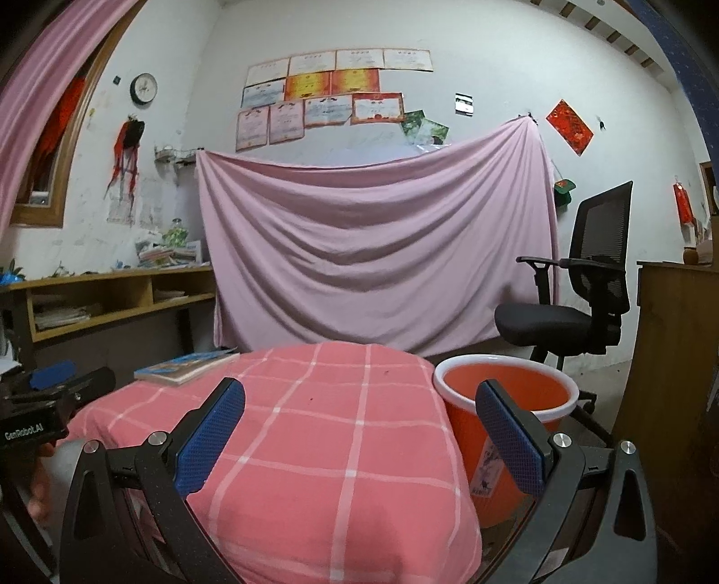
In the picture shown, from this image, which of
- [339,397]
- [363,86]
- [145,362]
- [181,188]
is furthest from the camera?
[181,188]

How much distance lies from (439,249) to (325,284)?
0.56 meters

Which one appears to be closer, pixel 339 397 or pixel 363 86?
pixel 339 397

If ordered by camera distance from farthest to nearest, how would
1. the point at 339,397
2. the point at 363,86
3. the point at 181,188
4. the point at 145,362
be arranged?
the point at 181,188
the point at 363,86
the point at 145,362
the point at 339,397

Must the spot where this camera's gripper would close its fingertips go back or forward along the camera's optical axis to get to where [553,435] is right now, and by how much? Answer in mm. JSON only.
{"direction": "back", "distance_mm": 68}

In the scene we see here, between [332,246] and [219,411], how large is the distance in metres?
1.20

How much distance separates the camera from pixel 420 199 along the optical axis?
1.21m

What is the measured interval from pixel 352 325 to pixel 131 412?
103.8 centimetres

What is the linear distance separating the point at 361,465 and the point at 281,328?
3.655 ft

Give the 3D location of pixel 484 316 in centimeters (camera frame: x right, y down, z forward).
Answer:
(61.5, 8.0, 122.2)

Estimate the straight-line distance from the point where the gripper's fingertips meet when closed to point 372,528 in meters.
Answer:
0.13

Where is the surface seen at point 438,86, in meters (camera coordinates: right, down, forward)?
(0.466, -1.198, 1.165)

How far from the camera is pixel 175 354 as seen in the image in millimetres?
1311

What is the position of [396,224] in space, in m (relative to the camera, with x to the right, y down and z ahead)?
(0.186, -0.343, 1.235)

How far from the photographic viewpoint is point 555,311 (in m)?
0.84

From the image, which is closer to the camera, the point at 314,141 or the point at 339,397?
the point at 339,397

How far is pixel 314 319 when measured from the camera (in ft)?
4.12

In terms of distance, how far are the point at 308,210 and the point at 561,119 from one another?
1.72 meters

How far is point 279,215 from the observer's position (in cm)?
125.2

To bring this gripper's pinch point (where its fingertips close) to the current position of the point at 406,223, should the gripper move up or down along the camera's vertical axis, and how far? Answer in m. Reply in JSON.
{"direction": "up", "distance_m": 0.389}

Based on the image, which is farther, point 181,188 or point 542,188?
point 181,188

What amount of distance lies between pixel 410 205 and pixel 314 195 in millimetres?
451

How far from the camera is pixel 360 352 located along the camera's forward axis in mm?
565

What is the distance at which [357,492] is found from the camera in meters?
0.19

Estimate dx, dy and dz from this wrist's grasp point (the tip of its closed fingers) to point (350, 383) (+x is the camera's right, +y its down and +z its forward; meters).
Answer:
(-0.010, 0.095, 0.291)

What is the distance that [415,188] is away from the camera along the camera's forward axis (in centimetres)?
120.4

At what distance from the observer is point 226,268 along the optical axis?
1225 millimetres
